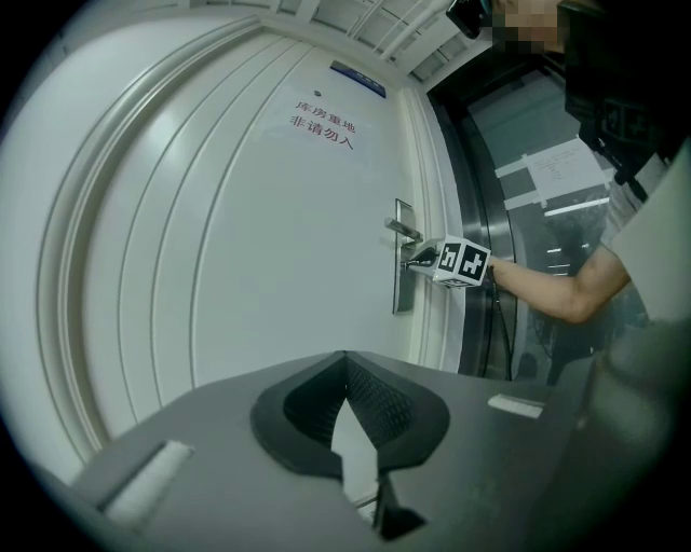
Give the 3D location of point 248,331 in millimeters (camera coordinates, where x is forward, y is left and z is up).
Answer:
(254, 171, -107)

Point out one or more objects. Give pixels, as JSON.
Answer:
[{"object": "dark glass partition", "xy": [540, 216]}]

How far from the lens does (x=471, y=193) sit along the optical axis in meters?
0.570

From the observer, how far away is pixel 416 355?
1.348 ft

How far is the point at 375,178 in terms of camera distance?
0.419 metres

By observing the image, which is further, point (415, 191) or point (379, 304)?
point (415, 191)

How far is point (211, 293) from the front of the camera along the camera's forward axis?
0.230 meters

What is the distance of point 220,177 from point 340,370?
1.221 ft

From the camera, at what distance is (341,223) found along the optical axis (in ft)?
1.175

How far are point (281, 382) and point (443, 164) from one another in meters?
0.882

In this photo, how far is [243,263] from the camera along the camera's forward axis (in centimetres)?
26.0

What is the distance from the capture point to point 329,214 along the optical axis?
34.7cm

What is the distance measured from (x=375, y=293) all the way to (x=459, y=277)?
194 mm

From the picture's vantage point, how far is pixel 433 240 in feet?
1.136

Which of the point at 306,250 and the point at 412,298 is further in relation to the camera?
the point at 412,298

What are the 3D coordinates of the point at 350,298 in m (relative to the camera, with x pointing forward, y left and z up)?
(0.354, -0.012, -0.059)

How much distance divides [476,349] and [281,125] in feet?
3.080

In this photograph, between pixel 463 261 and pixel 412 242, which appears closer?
pixel 463 261
